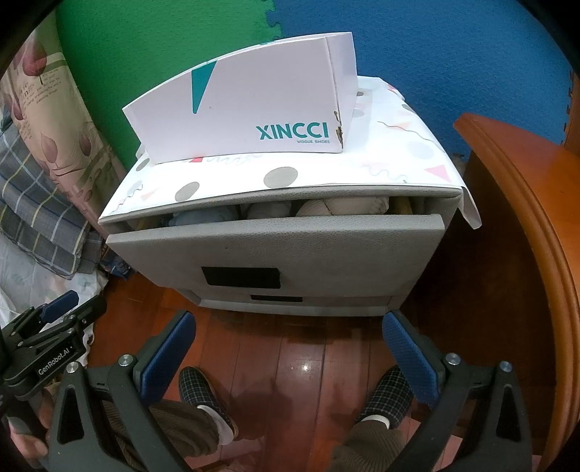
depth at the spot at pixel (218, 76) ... 15.1 centimeters
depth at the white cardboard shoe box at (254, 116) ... 18.2 centimeters
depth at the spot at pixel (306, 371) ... 47.8 centimeters
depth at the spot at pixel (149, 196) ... 23.3 centimeters
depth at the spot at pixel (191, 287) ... 33.6 centimeters
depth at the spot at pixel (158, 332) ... 61.6 centimeters
